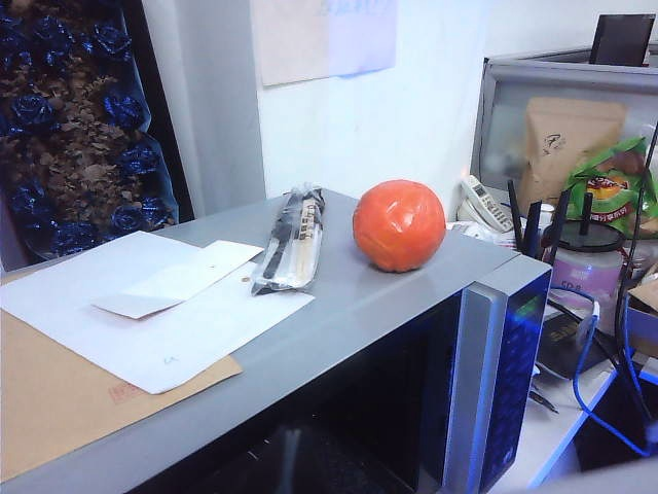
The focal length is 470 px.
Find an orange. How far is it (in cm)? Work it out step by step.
Position in the image: (400, 224)
Edges: (399, 179), (399, 272)
Size in pixels = 272 − 179 = 93 px
True size ≈ 7.4 cm
Depth = focal length × true size ÷ size in pixels = 470 × 7.4 ÷ 93 = 37.4 cm
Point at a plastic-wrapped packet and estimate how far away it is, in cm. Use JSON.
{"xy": [290, 237], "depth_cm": 42.9}
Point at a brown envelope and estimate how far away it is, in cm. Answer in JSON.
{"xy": [63, 401], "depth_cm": 25.5}
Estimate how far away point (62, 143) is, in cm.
55.1
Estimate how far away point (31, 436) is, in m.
0.233
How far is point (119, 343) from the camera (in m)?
0.301
